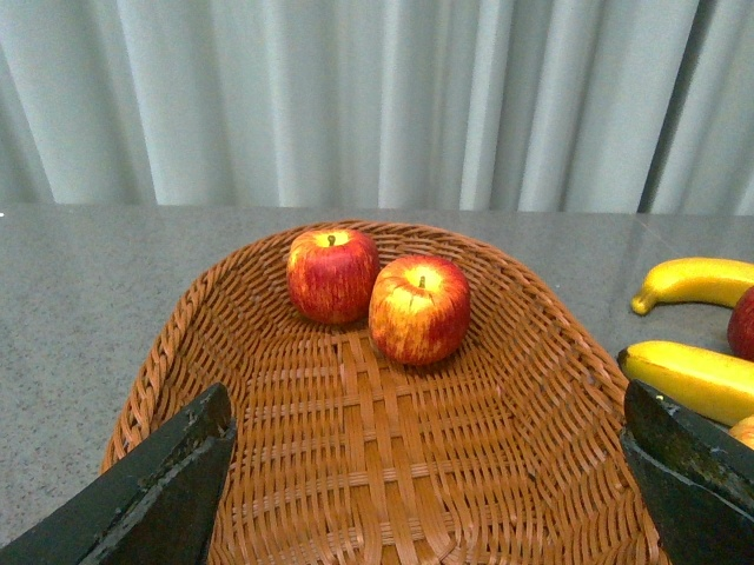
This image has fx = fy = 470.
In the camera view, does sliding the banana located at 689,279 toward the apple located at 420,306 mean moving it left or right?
left
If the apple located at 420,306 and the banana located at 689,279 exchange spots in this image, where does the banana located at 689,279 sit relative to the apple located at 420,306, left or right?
left
